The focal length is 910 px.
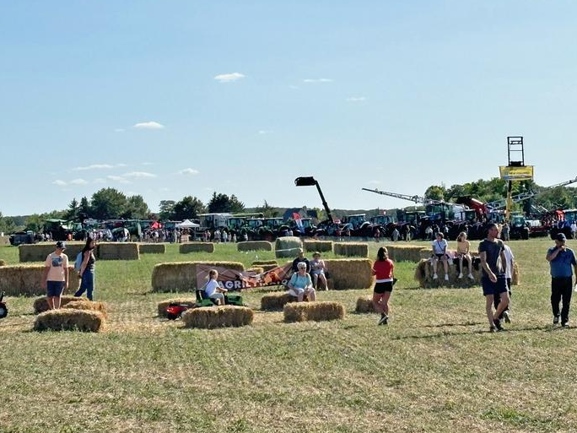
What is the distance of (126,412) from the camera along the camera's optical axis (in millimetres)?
8846

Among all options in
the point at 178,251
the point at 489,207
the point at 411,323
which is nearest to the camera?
the point at 411,323

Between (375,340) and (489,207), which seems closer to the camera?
(375,340)

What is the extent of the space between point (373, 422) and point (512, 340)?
5473 millimetres

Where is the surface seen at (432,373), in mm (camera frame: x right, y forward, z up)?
(1684, 10643, -1838)

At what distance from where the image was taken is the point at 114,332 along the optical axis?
49.6ft

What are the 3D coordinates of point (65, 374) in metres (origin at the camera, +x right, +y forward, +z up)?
(-2.68, 10.90, -1.89)

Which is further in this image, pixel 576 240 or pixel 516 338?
pixel 576 240

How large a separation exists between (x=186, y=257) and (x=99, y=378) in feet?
110

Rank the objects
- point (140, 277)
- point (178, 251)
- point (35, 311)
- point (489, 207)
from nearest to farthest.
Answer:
point (35, 311) → point (140, 277) → point (178, 251) → point (489, 207)

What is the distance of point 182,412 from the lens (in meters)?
8.82

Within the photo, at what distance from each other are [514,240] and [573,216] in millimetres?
7440

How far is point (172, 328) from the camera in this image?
15595 millimetres

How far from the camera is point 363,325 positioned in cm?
1549

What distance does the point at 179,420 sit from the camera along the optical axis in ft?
27.8

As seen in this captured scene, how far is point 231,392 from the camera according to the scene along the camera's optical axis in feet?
32.1

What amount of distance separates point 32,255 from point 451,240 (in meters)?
29.8

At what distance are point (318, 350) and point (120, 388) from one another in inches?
135

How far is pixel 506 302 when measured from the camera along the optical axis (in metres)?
14.5

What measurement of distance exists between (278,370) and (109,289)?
15700 mm

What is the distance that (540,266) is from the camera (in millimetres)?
31026

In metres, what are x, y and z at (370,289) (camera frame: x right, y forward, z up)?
(2.23, 24.61, -1.99)

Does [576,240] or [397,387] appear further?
[576,240]
